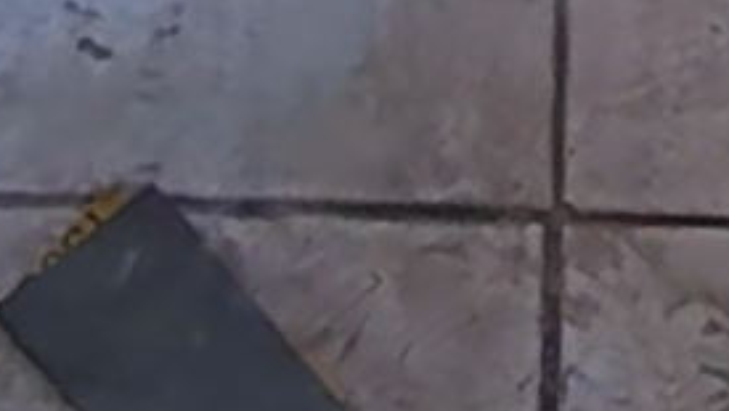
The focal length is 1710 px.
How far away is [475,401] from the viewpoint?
1.963ft

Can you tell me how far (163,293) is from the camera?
0.616 metres

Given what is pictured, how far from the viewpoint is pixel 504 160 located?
615 millimetres

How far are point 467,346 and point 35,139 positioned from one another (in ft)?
0.569

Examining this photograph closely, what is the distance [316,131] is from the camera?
0.625 metres

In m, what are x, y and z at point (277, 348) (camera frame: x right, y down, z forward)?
(-0.030, 0.050, 0.606)

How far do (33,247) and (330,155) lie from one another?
0.110 meters

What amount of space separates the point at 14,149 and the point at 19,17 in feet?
0.166

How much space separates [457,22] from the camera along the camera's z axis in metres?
0.628

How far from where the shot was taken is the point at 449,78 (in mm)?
625

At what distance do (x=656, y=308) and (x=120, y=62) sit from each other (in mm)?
214

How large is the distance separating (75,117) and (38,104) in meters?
0.014

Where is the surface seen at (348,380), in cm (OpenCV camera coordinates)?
(-0.5, 6.1, 60.2)

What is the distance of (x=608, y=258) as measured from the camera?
602 mm

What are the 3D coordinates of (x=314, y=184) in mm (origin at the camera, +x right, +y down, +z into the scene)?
(-18, -8, 621)

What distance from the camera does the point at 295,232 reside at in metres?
0.619

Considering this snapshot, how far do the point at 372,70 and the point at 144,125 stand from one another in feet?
0.277

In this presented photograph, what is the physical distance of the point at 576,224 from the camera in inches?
23.86
